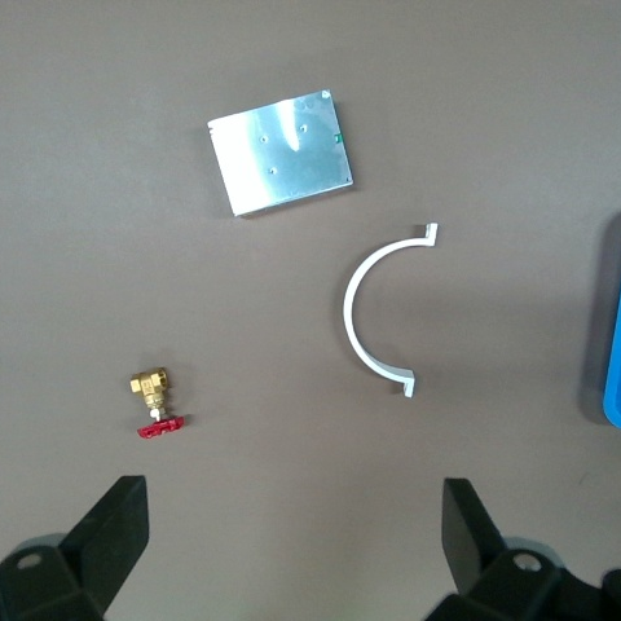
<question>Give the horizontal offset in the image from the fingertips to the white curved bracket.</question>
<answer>89mm right</answer>
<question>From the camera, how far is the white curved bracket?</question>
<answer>Approximately 577mm</answer>
